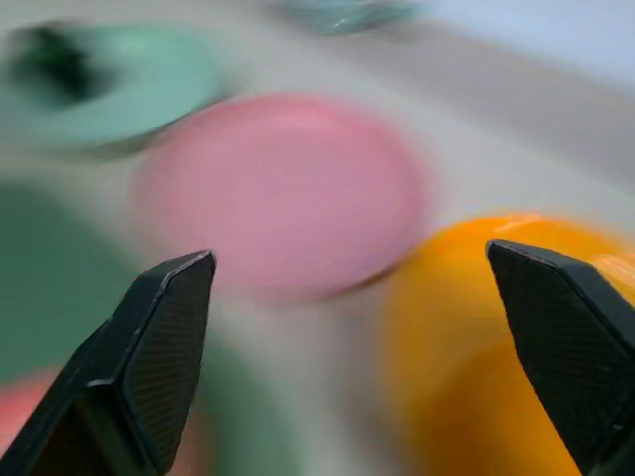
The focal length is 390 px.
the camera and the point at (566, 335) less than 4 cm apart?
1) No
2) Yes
1) No
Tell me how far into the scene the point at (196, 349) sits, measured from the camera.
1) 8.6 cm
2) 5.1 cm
1) 8.6 cm
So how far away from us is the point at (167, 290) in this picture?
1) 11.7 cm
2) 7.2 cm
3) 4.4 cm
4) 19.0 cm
2) 7.2 cm
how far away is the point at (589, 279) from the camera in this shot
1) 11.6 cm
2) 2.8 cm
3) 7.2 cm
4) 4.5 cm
3) 7.2 cm
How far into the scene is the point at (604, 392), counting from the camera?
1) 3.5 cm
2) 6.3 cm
2) 6.3 cm
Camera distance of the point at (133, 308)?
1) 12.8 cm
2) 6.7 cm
2) 6.7 cm
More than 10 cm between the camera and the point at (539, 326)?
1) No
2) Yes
1) No
